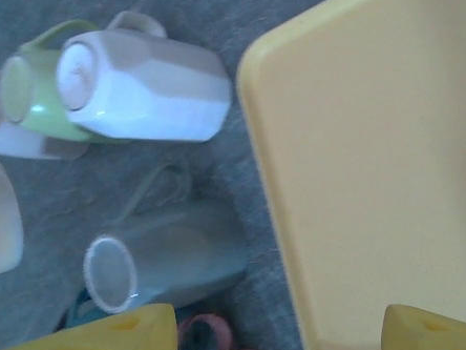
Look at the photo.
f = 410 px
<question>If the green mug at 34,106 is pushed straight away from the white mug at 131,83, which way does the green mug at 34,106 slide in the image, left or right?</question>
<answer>left</answer>
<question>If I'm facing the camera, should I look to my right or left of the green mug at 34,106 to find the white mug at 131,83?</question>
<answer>left</answer>
